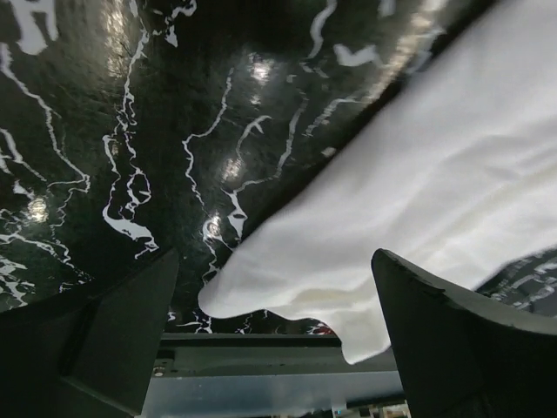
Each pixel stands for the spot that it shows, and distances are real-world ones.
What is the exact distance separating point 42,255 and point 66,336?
17.5cm

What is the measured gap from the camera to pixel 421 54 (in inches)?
5.10

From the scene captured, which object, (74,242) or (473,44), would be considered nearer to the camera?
(473,44)

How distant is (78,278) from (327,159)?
192 millimetres

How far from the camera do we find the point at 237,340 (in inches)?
14.96

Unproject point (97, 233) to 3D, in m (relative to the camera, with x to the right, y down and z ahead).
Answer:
(-0.108, 0.013, 0.199)

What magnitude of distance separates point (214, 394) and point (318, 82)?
586 mm

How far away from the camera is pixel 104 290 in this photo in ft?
0.290

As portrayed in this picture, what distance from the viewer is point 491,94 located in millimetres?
137

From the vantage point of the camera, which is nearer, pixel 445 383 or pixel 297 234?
pixel 445 383

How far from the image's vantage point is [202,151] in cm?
15.7

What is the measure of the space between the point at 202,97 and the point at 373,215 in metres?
0.107

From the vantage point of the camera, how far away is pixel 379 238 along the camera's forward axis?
196mm

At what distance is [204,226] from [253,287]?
0.178 ft

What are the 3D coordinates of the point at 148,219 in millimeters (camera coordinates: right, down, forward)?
(-75, 4, 193)

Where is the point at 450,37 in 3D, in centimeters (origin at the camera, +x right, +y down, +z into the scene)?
(6.4, -6.5, 12.5)

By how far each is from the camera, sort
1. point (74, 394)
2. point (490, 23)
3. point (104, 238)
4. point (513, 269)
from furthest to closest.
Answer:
point (513, 269) > point (104, 238) > point (490, 23) > point (74, 394)

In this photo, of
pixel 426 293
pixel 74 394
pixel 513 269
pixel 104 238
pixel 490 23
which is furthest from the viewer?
pixel 513 269

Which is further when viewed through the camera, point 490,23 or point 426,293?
point 490,23

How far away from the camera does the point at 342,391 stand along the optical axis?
2.208ft

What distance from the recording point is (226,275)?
225 mm

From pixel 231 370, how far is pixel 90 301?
1.397 feet

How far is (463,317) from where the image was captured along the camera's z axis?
0.255ft
